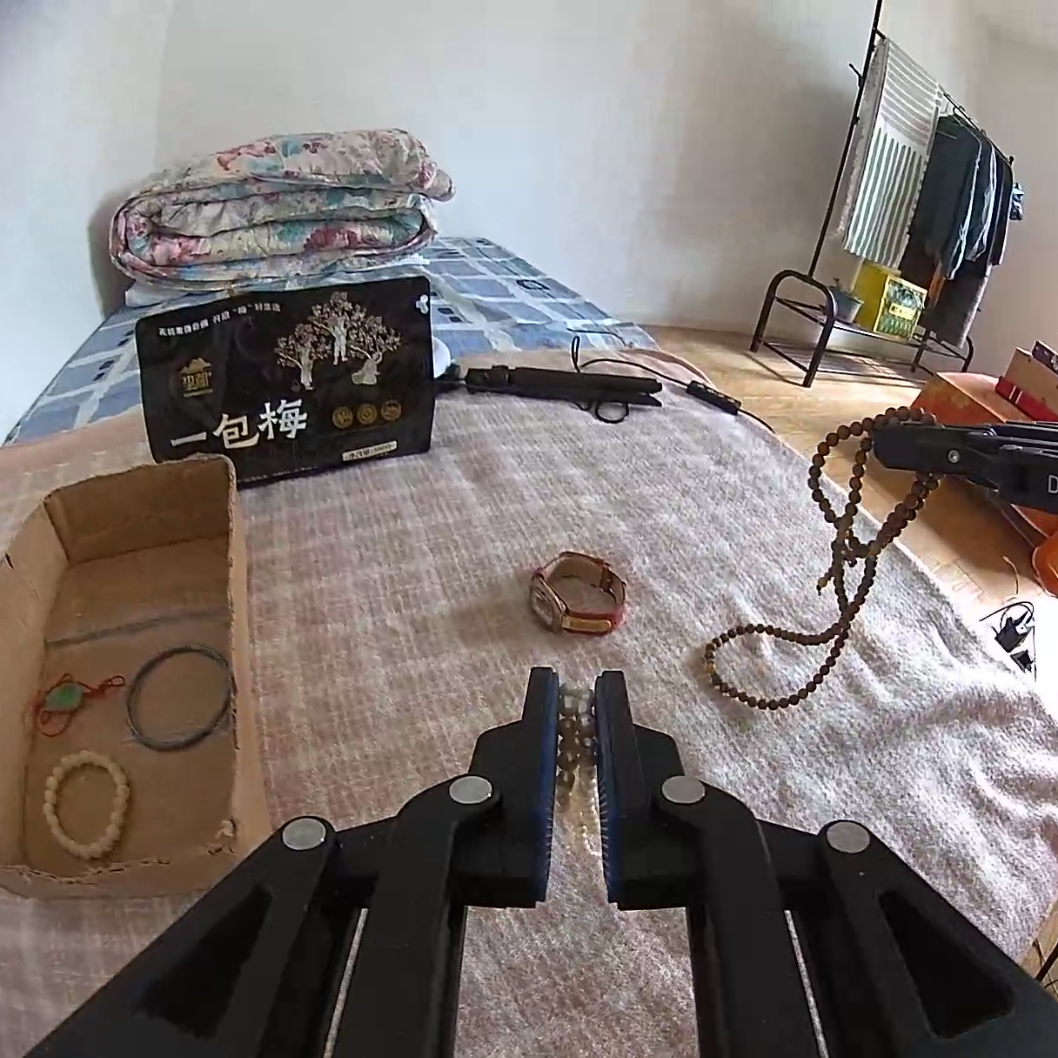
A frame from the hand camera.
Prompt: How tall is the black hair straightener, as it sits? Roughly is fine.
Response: 2 cm

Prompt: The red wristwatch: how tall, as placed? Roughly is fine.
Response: 2 cm

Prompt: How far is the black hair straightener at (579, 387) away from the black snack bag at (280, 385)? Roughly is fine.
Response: 32 cm

